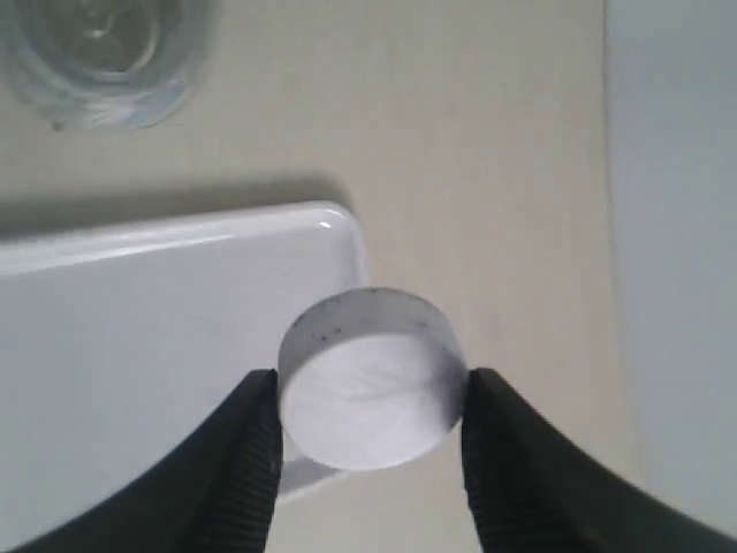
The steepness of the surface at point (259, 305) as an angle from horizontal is 1°.
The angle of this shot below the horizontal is 60°.
